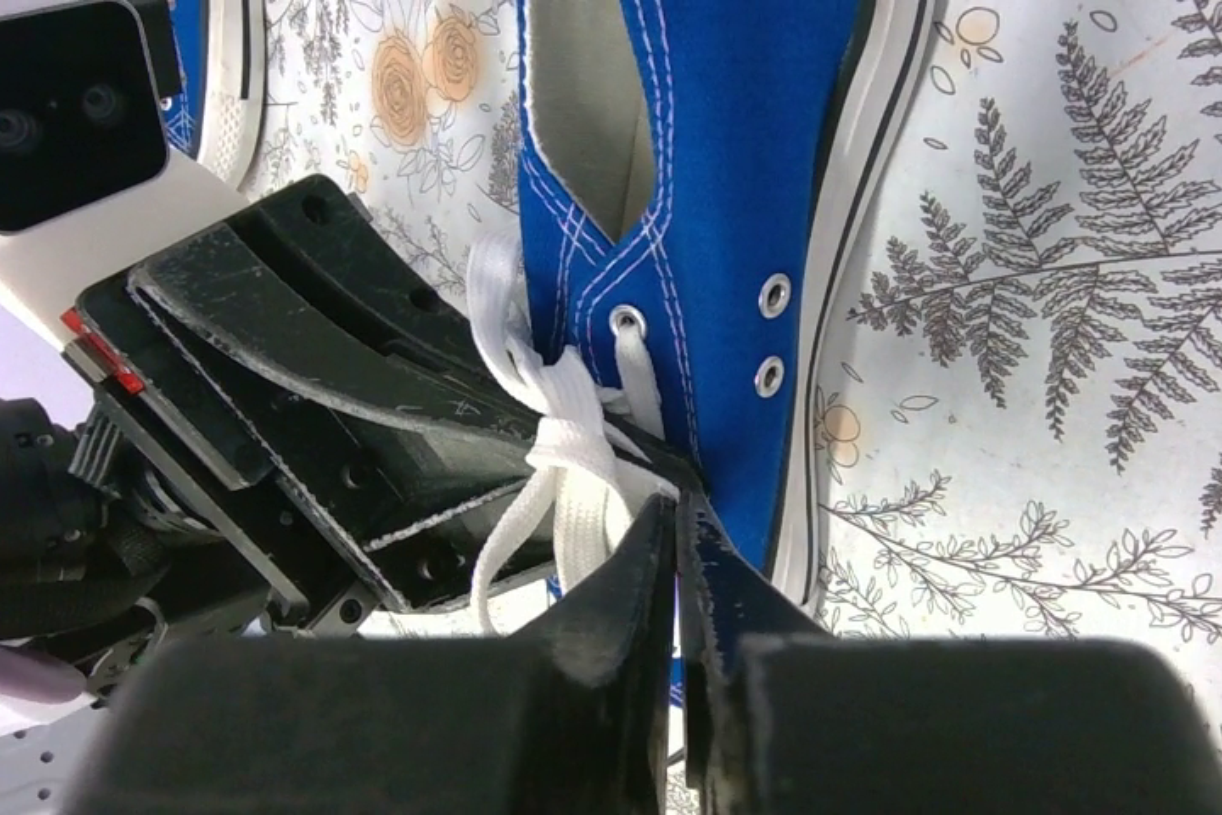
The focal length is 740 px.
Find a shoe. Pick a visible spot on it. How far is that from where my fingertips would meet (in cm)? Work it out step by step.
Where the fingertips would meet: at (676, 506), depth ~ 14.9 cm
Shoe: at (216, 111), depth ~ 34.3 cm
Ahead = object depth - fingertip depth = 34.3 - 14.9 = 19.4 cm
Right of the fingertips ~ -21.9 cm
Down from the fingertips ~ -16.2 cm
Straight-line distance = sqrt(ahead**2 + right**2 + down**2) = sqrt(19.4**2 + (-21.9)**2 + (-16.2)**2) = 33.4 cm
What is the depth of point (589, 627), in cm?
8.0
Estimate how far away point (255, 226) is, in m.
0.163
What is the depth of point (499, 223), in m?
0.258
